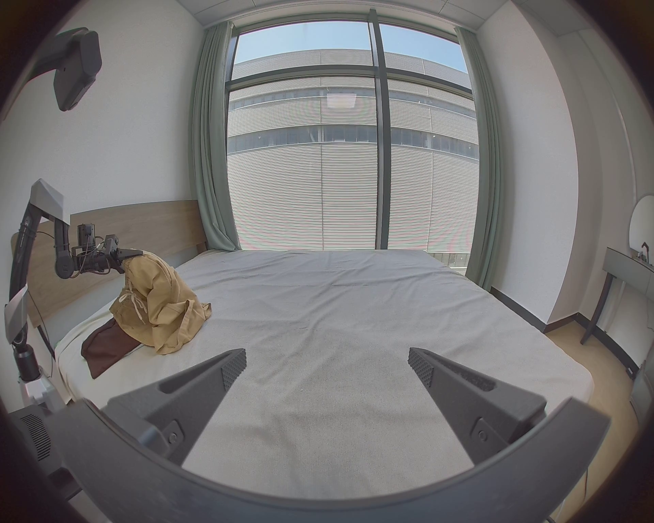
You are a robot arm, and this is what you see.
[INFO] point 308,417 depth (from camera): 26 centimeters
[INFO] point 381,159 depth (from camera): 129 centimeters
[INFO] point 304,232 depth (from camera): 155 centimeters
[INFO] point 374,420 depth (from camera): 25 centimeters
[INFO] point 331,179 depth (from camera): 143 centimeters
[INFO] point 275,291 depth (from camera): 76 centimeters
